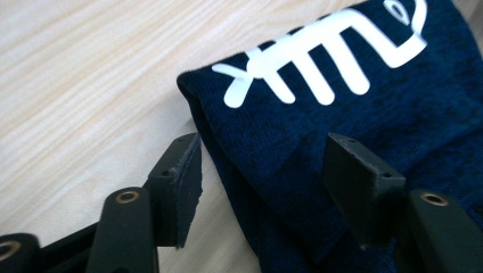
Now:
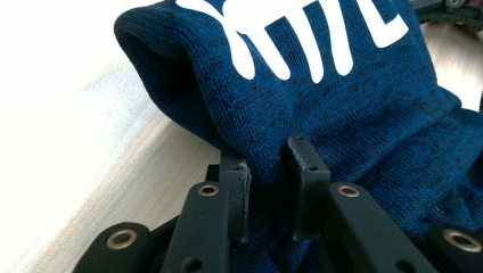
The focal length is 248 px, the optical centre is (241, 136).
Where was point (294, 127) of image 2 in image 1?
[339, 134]
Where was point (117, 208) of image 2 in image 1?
hidden
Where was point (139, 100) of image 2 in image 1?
hidden
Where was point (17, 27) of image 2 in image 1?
[131, 65]
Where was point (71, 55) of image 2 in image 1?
[162, 81]
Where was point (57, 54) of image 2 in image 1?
[154, 81]
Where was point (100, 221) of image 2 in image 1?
hidden
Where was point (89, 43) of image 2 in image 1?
[175, 72]
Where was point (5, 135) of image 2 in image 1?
[122, 139]
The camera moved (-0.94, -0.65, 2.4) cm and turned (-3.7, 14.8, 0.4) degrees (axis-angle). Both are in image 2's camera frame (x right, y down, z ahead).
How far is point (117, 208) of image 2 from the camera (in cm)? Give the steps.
Match in image 1: hidden, so can't triangulate
Depth by eye ~ 11.6 cm
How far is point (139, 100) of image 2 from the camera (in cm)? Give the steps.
Match in image 1: hidden, so can't triangulate
Depth by eye ~ 13.4 cm
